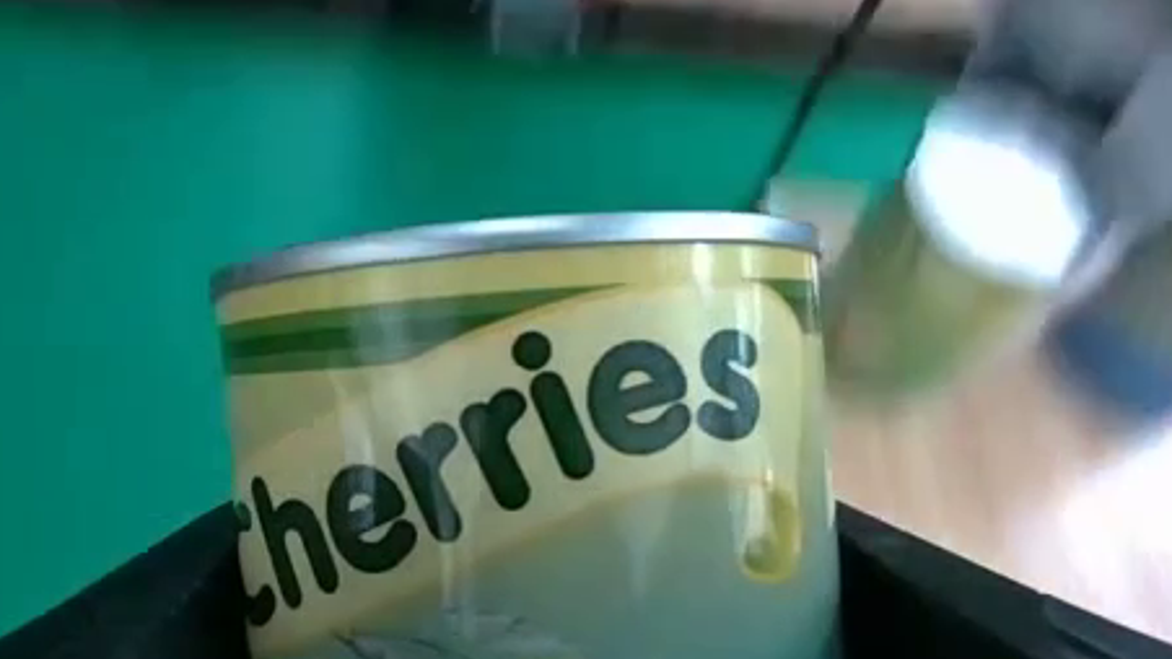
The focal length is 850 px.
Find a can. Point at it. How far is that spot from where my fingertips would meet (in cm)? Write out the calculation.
Where the fingertips would meet: pixel (563, 533), depth ≈ 10.9 cm
Can: pixel (532, 540), depth ≈ 6.9 cm
Forward = object depth - fingertip depth = 6.9 - 10.9 = -4.0 cm
Right of the fingertips ≈ -0.6 cm
Down from the fingertips ≈ -0.6 cm
Total distance = sqrt(forward^2 + right^2 + down^2) = sqrt((-4.0)^2 + (-0.6)^2 + (-0.6)^2) = 4.1 cm
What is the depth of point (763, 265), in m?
0.076
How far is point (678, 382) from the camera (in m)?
0.071
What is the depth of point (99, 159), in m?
0.412
